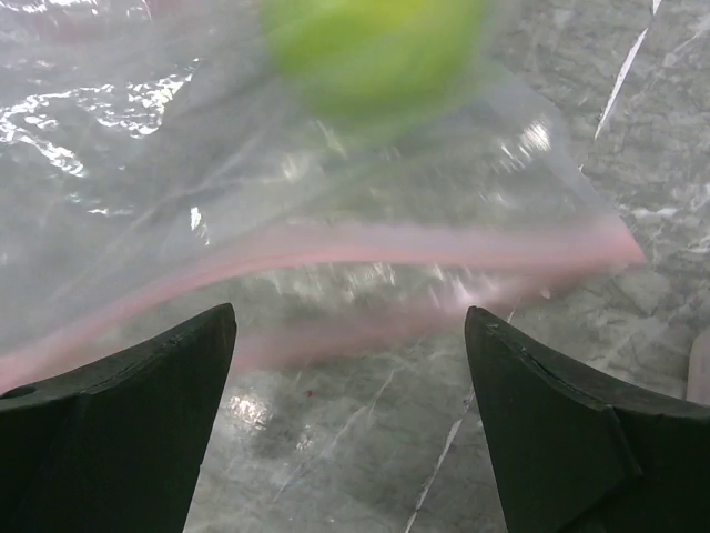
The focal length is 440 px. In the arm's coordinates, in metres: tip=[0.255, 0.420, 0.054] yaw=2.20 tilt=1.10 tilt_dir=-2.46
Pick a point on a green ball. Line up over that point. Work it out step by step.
Green ball: pixel (361, 58)
Spot straight below the gripper: (361, 327)
Error right in the picture ≈ -0.001 m
Error up in the picture ≈ 0.132 m
Picture right, in the arm's axes = (cos(yaw), sin(yaw)) = (cos(2.20), sin(2.20)) = (-0.589, 0.808)
Picture up, in the arm's axes = (-sin(yaw), cos(yaw)) = (-0.808, -0.589)
Move = error right * picture right + error up * picture up = -0.001 * (-0.589, 0.808) + 0.132 * (-0.808, -0.589) = (-0.106, -0.079) m
Goal = tip + move = (0.255, 0.420) + (-0.106, -0.079) = (0.149, 0.341) m
Length of the move = sqrt((-0.106)^2 + (-0.079)^2) = 0.132 m
Lined up before the move (within 0.02 m)? 0.132 >= 0.02, so no
